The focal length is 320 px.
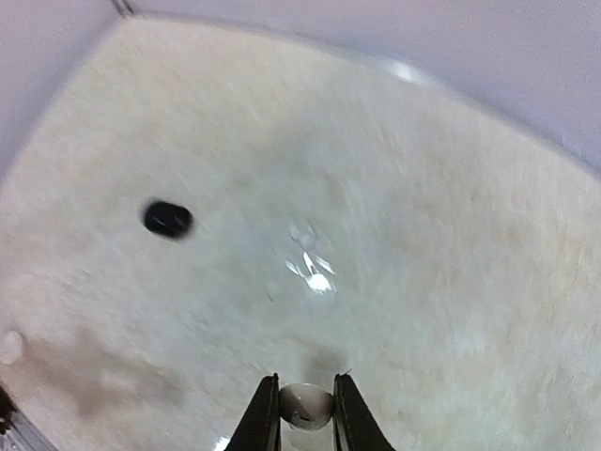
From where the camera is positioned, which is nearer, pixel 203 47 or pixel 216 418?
pixel 216 418

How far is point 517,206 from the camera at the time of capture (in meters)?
0.346

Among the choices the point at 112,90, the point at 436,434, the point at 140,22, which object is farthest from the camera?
the point at 140,22

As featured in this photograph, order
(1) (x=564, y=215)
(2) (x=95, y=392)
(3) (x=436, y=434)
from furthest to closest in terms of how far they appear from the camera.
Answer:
(1) (x=564, y=215), (2) (x=95, y=392), (3) (x=436, y=434)

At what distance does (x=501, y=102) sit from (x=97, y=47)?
2.550 feet

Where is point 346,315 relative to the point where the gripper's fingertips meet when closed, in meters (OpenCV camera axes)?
(0.045, 0.042, 0.231)

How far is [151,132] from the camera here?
1.346 feet

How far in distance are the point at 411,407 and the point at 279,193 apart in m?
0.282

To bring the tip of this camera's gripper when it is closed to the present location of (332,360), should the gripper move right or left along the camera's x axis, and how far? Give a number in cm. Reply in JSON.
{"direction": "right", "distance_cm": 3.1}

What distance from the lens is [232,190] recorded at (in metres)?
0.374

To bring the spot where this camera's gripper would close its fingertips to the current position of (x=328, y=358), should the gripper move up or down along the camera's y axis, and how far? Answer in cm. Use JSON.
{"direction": "down", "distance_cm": 8.6}

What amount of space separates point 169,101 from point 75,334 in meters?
0.353

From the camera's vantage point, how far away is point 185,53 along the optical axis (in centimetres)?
45.6

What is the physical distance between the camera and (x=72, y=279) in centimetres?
35.2

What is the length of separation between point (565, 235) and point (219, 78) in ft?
1.770

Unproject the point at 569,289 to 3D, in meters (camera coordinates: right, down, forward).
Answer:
(0.347, 0.085, 0.308)

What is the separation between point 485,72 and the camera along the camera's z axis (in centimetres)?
37.0

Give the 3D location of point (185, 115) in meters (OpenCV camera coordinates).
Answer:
(-0.164, -0.154, 0.414)

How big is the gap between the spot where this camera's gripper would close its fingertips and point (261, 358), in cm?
24.3

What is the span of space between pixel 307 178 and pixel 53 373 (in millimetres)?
438

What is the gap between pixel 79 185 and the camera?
1.295ft

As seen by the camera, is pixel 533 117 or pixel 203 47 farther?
pixel 203 47

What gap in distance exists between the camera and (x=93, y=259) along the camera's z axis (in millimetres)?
359

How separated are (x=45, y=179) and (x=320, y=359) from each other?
497 millimetres

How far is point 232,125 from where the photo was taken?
40.2 cm

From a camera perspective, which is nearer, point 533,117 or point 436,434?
point 436,434

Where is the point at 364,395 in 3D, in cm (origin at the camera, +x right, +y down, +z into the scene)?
(6.5, 17.8, 29.7)
